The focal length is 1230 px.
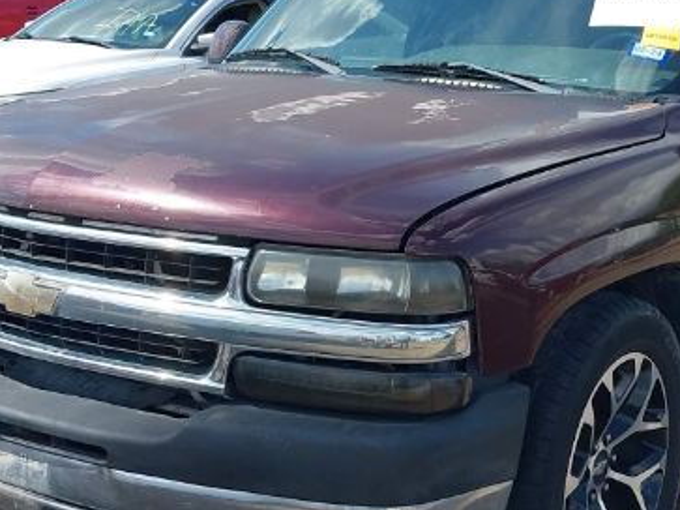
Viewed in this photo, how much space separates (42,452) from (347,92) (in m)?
1.34

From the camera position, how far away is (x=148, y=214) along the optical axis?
262 cm

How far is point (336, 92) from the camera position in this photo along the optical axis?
3.47 metres

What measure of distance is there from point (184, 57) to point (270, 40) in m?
4.93

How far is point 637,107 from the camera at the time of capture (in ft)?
10.8

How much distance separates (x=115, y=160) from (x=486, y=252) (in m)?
0.87

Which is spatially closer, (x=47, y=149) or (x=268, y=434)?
(x=268, y=434)

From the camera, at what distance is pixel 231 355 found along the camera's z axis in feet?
8.39

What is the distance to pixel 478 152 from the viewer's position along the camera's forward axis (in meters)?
2.84

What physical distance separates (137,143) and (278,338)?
2.23 feet

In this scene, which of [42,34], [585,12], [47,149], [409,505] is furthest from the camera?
[42,34]

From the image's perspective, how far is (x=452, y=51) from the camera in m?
3.74

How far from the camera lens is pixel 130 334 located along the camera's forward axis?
8.85 feet

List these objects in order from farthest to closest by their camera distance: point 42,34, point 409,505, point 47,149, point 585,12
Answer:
point 42,34
point 585,12
point 47,149
point 409,505

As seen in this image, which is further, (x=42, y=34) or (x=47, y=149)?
(x=42, y=34)

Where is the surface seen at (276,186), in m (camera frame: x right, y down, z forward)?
(-0.13, -0.14, 2.59)

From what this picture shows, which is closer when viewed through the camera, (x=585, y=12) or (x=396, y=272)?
(x=396, y=272)

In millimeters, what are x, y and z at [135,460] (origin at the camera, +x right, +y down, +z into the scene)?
(-411, 416, 2548)

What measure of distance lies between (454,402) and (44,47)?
763 cm

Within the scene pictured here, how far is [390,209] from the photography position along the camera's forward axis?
8.24 ft

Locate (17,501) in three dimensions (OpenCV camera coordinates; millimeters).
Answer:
(-688, 529, 2723)

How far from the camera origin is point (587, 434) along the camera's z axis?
9.59 ft

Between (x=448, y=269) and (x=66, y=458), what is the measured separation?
90 cm
